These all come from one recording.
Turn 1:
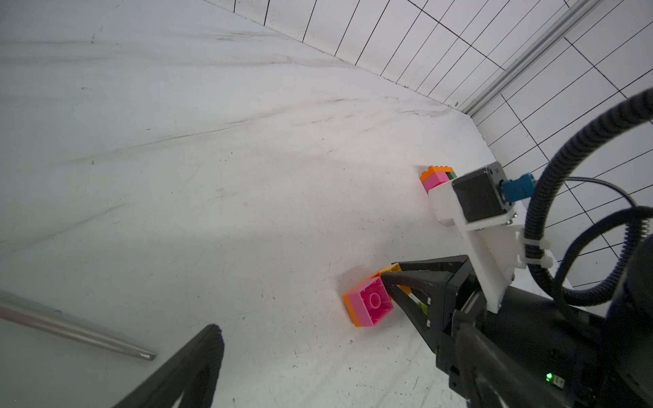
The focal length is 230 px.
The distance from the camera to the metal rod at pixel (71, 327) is 13.7 centimeters.
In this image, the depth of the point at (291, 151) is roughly 29.4 centimeters.
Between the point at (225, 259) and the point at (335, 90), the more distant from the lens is the point at (335, 90).
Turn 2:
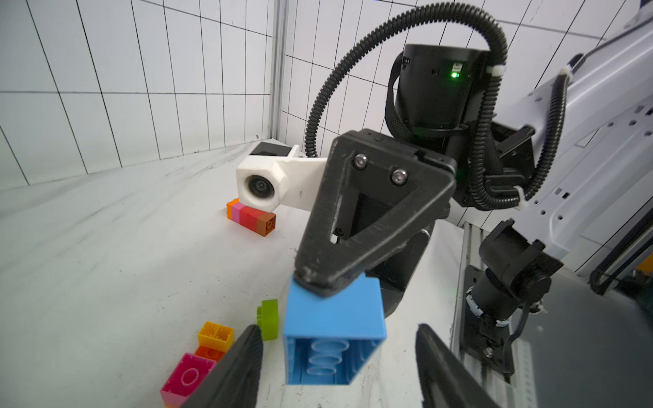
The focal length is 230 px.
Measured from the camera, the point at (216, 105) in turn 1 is 26.8 centimeters away.
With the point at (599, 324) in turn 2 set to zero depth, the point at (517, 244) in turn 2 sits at -11.2 centimeters.
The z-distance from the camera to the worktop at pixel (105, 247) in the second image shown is 32.0 centimeters.
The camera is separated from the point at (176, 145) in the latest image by 59.4 centimeters.
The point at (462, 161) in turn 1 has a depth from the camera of 54.6 centimeters.
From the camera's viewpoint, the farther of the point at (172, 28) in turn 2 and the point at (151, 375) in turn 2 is the point at (172, 28) in turn 2.
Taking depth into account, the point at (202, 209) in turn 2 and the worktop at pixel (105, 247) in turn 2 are 13.9 centimeters apart.
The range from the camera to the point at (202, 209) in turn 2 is 43.0 centimeters.
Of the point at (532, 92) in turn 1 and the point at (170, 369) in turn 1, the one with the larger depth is the point at (532, 92) in turn 1.
